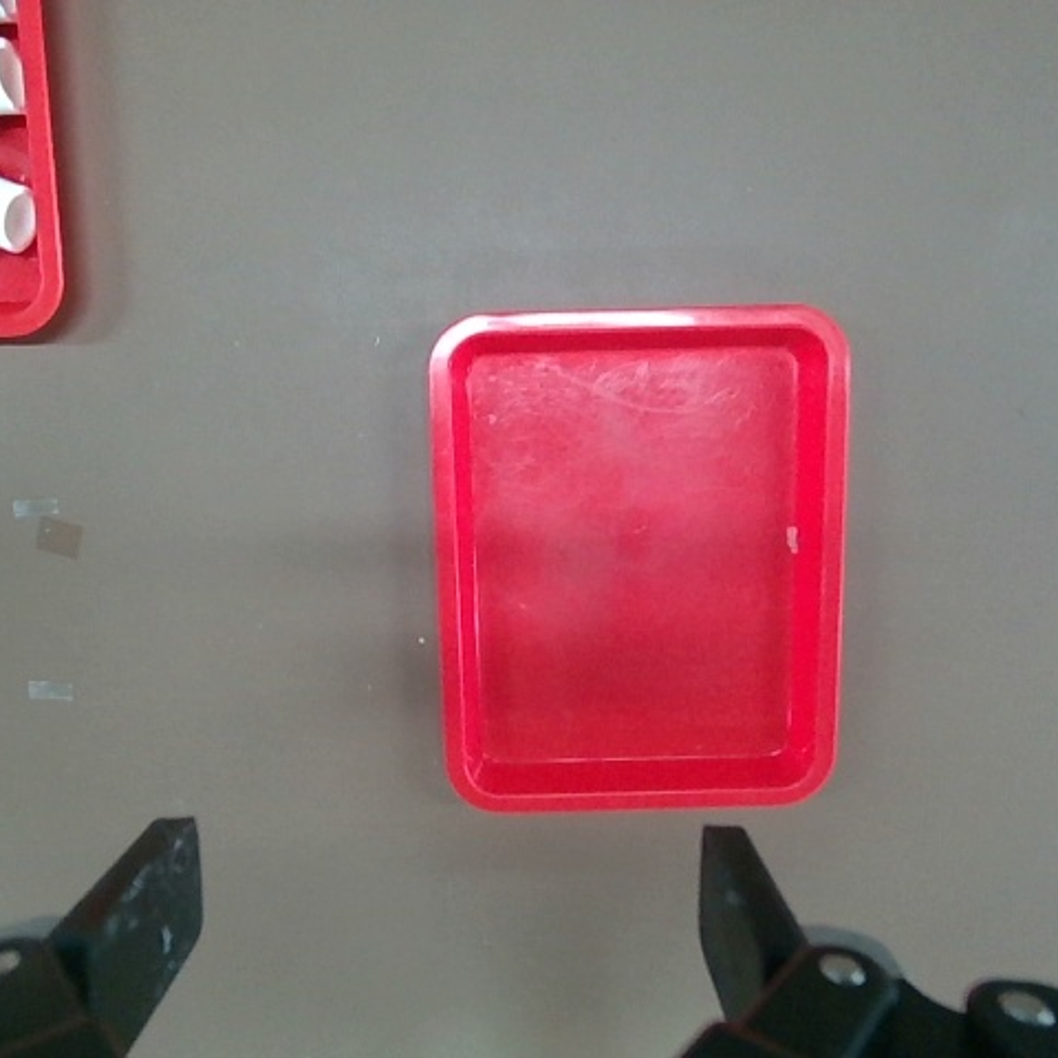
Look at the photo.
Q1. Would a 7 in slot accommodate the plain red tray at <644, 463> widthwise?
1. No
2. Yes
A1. 1

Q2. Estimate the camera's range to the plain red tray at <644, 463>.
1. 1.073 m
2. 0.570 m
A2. 2

